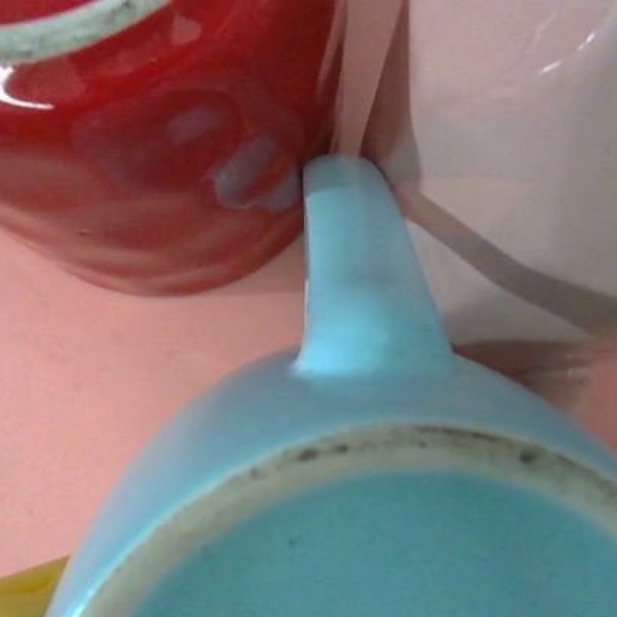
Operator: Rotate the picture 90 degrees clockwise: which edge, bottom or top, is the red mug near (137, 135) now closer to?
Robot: Top
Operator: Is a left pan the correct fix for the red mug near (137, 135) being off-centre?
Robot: Yes
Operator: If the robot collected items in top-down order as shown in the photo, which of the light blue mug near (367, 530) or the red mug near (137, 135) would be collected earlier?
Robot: The red mug
